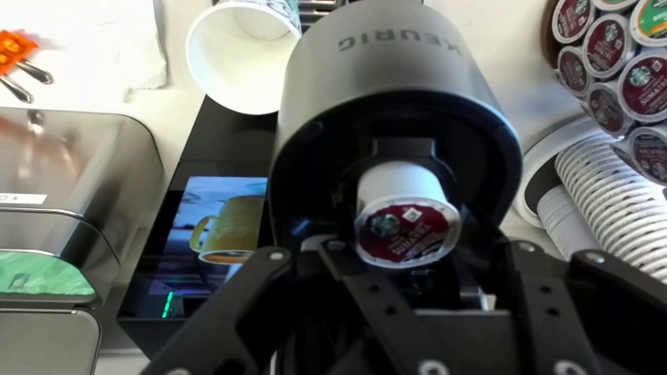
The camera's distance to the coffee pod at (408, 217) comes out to 147 mm.
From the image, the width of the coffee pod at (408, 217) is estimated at 39 mm.
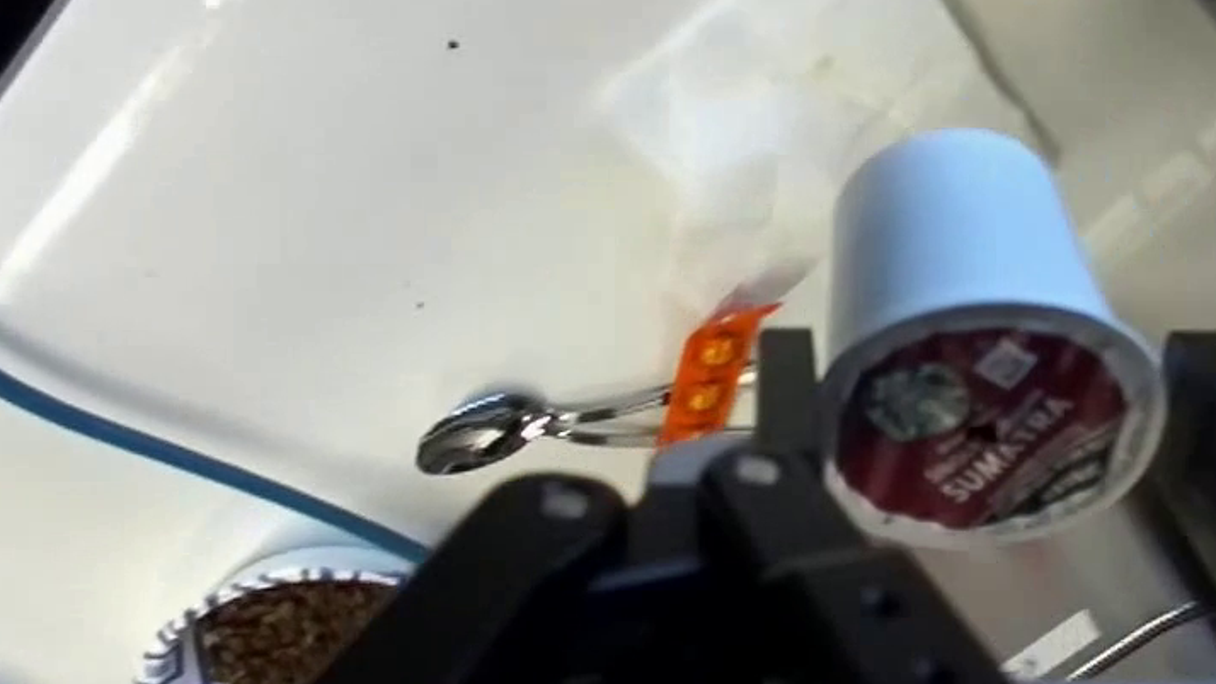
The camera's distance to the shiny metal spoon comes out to 511 mm.
